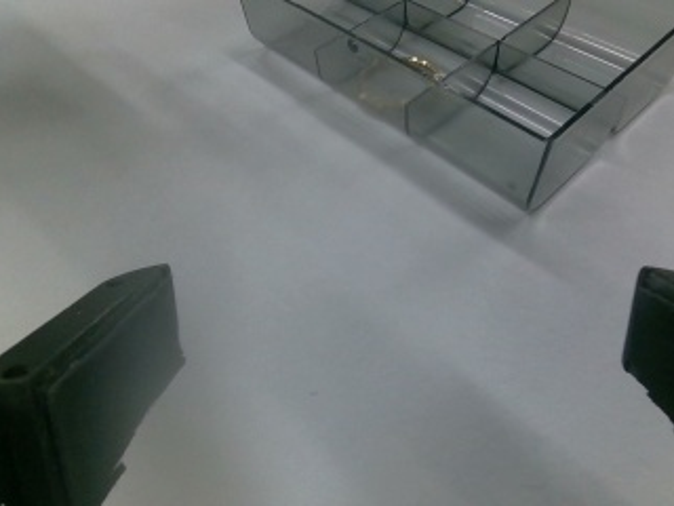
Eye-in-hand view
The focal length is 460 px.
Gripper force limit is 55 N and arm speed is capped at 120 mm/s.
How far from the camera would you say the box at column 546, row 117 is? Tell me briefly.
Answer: 203mm or so.
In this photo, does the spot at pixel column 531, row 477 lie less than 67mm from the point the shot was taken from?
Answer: No
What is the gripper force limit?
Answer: The gripper force limit is 55 N.
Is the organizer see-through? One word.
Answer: Yes
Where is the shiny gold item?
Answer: The shiny gold item is inside a compartment of the clear plastic organizer.
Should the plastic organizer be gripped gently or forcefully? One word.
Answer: Gently
